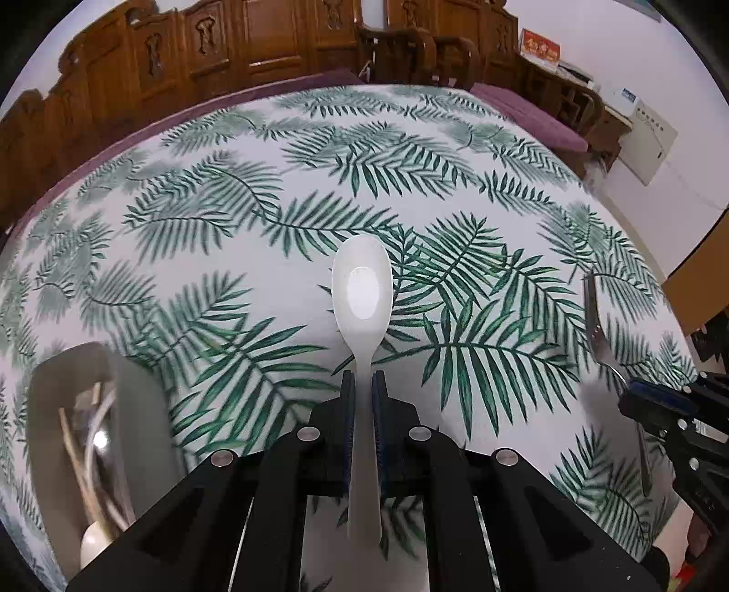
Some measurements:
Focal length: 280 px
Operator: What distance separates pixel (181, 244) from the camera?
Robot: 20.4 centimeters
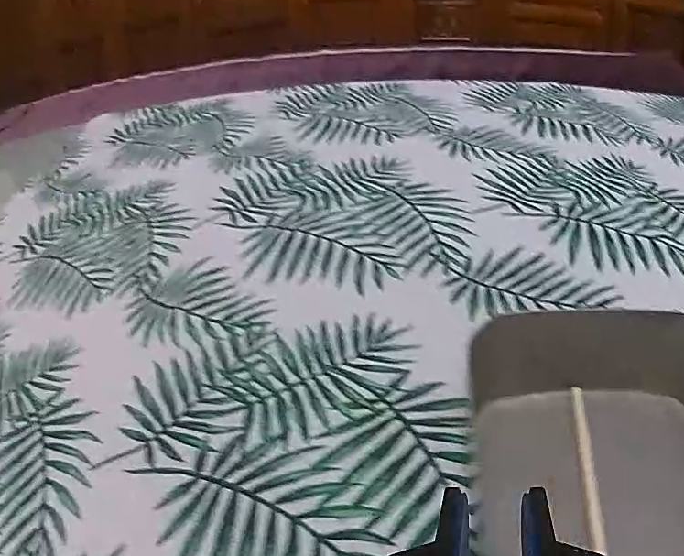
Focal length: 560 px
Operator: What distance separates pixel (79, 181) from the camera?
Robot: 54.6 centimeters
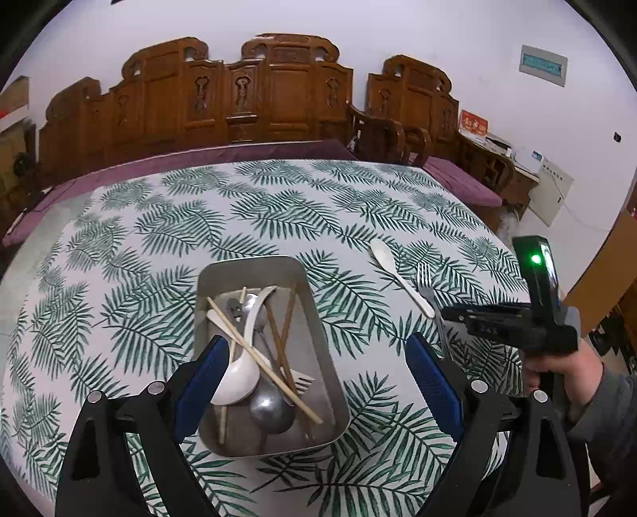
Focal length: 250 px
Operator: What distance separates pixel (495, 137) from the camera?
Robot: 133.2 centimeters
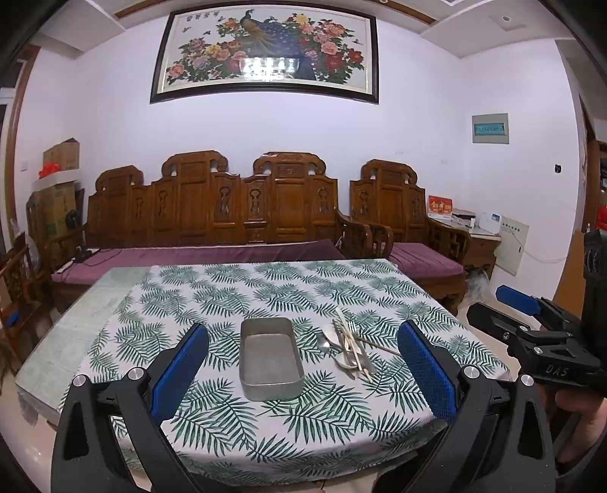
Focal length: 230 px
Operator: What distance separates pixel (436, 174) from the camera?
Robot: 179.4 centimeters
